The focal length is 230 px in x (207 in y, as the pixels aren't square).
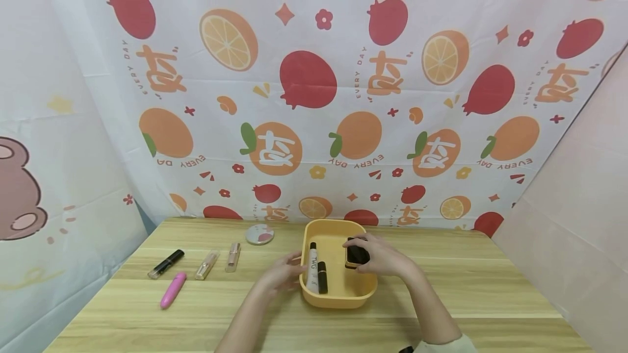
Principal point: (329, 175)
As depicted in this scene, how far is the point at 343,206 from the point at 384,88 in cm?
36.6

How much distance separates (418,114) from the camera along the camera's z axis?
0.528m

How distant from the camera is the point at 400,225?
761 millimetres

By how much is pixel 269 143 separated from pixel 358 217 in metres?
0.370

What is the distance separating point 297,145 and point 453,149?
0.410 metres

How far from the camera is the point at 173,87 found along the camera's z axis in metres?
0.454

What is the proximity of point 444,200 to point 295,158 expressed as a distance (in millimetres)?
481

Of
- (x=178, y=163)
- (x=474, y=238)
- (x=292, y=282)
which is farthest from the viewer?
(x=474, y=238)

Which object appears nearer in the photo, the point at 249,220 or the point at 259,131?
the point at 259,131

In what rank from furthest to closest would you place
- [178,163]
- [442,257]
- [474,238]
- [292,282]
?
[474,238]
[442,257]
[178,163]
[292,282]

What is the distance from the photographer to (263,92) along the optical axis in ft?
1.548

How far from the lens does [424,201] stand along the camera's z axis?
710 mm

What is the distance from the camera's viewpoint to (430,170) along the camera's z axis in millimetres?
644

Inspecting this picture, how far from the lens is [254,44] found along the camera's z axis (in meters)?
0.421

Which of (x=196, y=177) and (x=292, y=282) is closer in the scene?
(x=292, y=282)

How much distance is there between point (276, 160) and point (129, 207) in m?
0.370

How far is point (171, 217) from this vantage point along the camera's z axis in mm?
664

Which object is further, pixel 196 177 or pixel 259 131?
pixel 196 177

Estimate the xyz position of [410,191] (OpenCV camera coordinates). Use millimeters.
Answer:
(238, 51, 676)

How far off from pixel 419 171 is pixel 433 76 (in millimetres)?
271

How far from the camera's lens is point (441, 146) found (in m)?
0.600

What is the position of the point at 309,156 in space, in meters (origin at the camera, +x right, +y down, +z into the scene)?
(-0.047, -0.052, 0.567)

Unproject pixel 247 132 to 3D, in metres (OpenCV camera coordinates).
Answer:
(-0.182, -0.107, 0.518)
